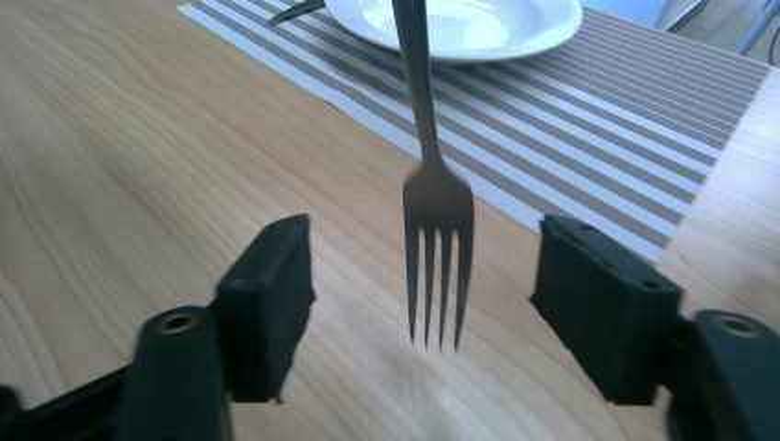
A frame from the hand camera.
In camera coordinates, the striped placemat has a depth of 27.9 centimetres.
